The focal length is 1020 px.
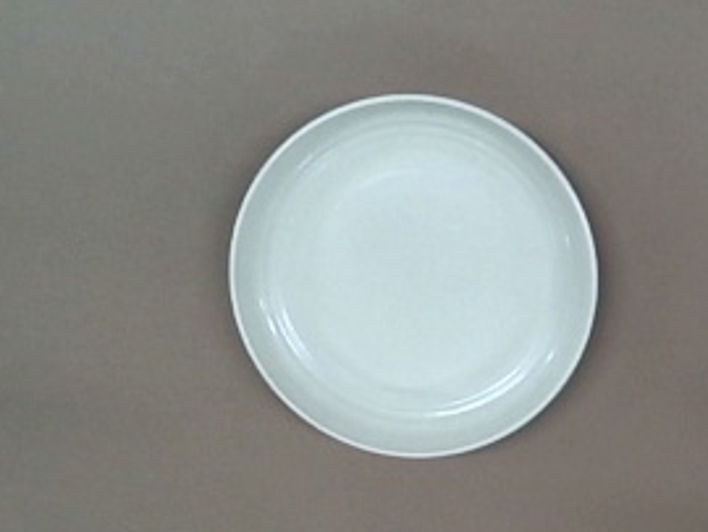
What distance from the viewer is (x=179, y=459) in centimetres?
62.3

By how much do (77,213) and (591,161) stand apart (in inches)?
11.38

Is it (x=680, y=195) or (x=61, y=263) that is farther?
(x=61, y=263)

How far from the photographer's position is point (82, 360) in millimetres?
622

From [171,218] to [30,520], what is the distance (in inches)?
8.40

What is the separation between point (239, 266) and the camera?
1.867 feet

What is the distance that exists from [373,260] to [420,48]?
117 millimetres

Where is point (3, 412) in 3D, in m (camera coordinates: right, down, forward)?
(-0.206, 0.089, 0.637)

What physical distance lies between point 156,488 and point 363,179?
0.230 metres

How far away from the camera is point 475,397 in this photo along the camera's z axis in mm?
576

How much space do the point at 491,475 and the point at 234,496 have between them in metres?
0.157

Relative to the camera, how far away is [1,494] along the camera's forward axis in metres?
0.647

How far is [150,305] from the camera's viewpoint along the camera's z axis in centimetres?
60.8

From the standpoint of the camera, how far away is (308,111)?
57.2cm

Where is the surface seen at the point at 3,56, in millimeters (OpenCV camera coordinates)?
(-186, -111, 597)

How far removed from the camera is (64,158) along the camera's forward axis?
60.1cm

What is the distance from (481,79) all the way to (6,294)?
0.300 metres

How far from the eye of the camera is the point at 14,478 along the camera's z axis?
644mm

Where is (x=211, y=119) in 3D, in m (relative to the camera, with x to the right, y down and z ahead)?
(-0.075, -0.078, 0.583)

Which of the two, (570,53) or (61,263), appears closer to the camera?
(570,53)
